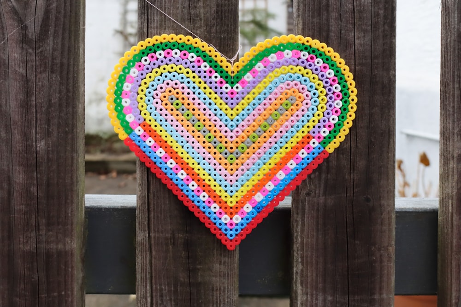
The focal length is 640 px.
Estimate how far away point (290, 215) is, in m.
0.440
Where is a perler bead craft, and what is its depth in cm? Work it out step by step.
Pixel: (232, 122)
Edge pixels: (112, 120), (350, 122)
Apparent span = sqrt((350 - 112)**2 + (122 - 120)**2) = 238 px
Real span ~ 15.8 cm
Distance from the camera = focal length * real span / apparent span = 640 * 15.8 / 238 = 42.5 cm
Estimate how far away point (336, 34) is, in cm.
43.0
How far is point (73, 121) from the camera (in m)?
0.425
